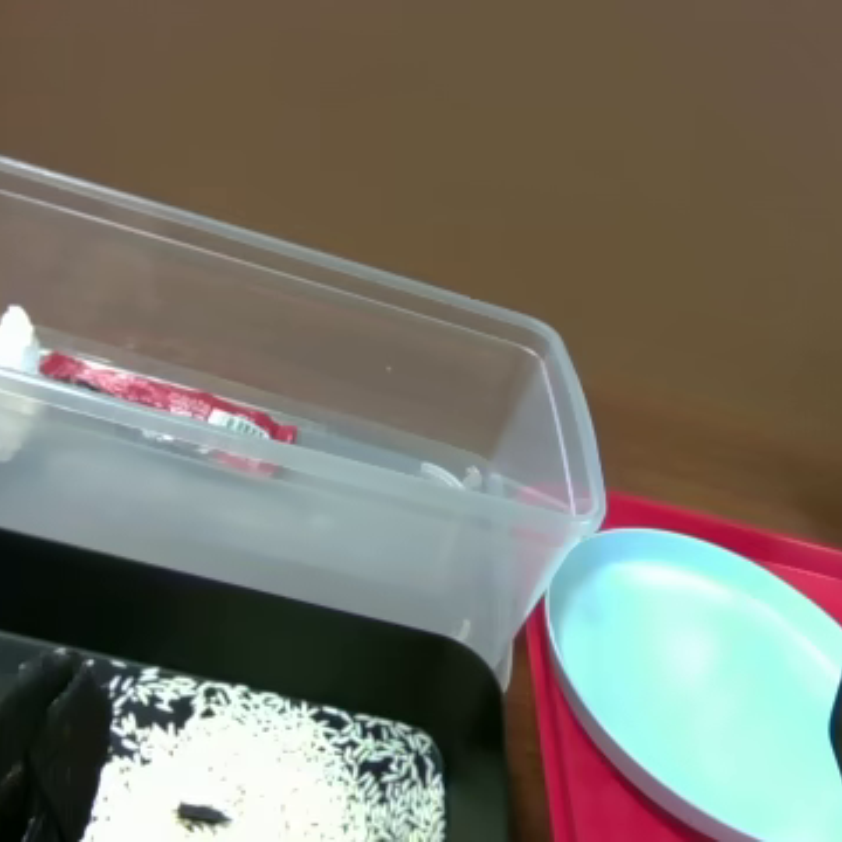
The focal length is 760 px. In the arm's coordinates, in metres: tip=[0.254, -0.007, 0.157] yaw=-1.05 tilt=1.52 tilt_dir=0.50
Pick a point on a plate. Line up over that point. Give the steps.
Plate: at (700, 656)
Going straight down, the gripper lands: below the picture
Offset right in the picture ~ 0.173 m
Offset up in the picture ~ 0.204 m
Picture right, in the arm's axes = (cos(yaw), sin(yaw)) = (cos(-1.05), sin(-1.05)) = (0.498, -0.867)
Picture up, in the arm's axes = (-sin(yaw), cos(yaw)) = (0.867, 0.498)
Move = offset right * picture right + offset up * picture up = 0.173 * (0.498, -0.867) + 0.204 * (0.867, 0.498) = (0.263, -0.048) m
Target = tip + move = (0.254, -0.007) + (0.263, -0.048) = (0.517, -0.055) m
Length of the move = sqrt(0.263**2 + (-0.048)**2) = 0.267 m
Lined up to begin with (within 0.02 m)? 0.267 >= 0.02, so no
